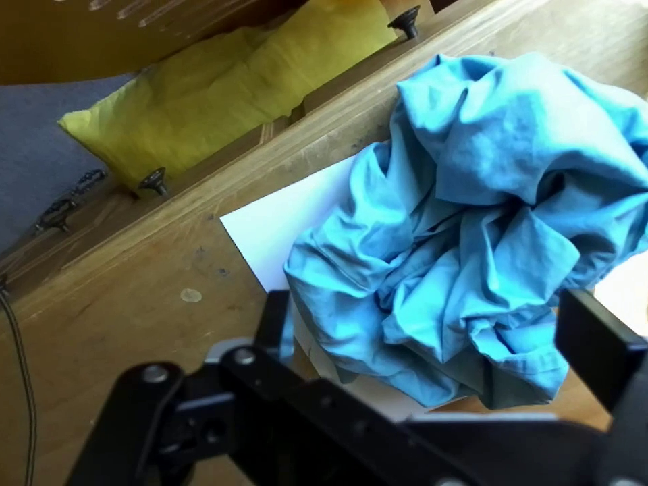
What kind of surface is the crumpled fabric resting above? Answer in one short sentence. It is on a wooden tabletop, with some white paper under it.
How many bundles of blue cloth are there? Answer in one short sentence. There is one bundle of blue cloth.
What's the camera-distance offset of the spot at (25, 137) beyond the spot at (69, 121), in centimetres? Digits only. 45.2
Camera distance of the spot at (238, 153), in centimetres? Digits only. 41.9
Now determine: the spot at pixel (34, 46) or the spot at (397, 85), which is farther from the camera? spot at pixel (34, 46)
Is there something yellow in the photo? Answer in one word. Yes
